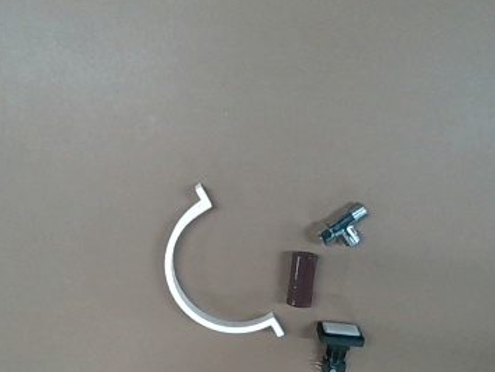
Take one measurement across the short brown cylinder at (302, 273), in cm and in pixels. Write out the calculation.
True size ≈ 6.4 cm
Edges: (298, 307), (305, 251)
Size in the image = √((305 - 298)² + (307 - 251)²) = 56 px
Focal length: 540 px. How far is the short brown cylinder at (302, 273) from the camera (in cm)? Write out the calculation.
Depth = focal length · true size / size in the image = 540 · 6.4 / 56 = 61.7 cm
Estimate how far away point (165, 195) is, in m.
0.62
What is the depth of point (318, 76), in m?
0.59
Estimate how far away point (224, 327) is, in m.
0.64
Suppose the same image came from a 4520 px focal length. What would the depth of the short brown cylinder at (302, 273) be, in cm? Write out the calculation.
Depth = focal length · true size / size in the image = 4520 · 6.4 / 56 = 516.6 cm
